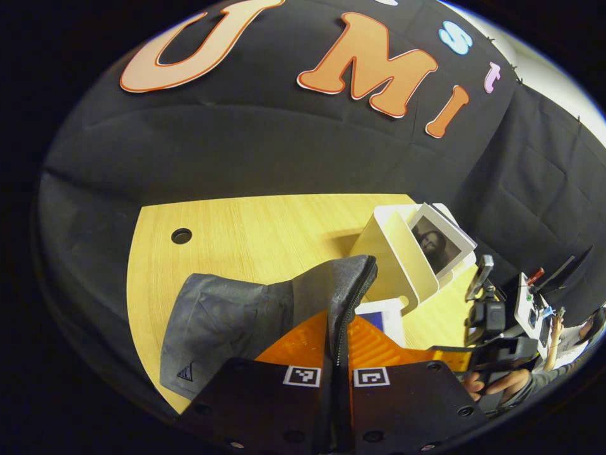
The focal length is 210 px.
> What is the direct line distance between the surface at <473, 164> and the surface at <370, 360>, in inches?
51.8 inches
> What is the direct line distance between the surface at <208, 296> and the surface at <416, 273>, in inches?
17.8 inches
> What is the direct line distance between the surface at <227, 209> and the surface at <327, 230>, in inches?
12.8 inches
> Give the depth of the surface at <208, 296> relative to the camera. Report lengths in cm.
34.8 centimetres
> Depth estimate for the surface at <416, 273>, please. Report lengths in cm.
39.8 centimetres
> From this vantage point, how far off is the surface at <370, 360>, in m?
0.071 metres
